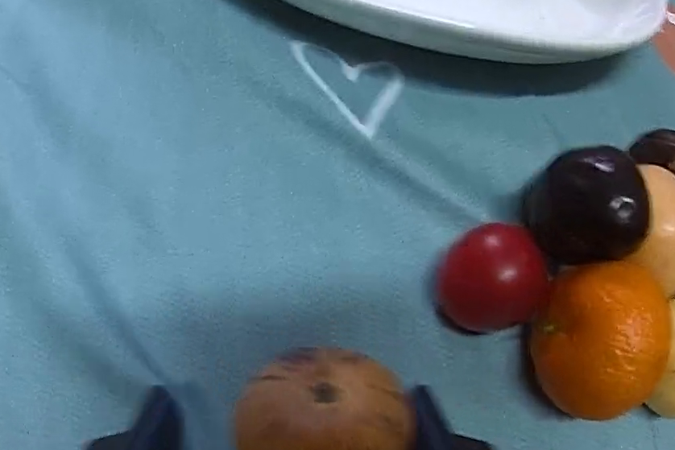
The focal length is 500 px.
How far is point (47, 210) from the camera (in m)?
0.145
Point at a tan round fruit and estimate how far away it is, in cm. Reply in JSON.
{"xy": [325, 439], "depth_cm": 9.6}
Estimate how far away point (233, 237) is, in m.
0.144
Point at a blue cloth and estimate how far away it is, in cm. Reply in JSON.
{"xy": [95, 144], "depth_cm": 15.5}
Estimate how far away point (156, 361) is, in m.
0.130
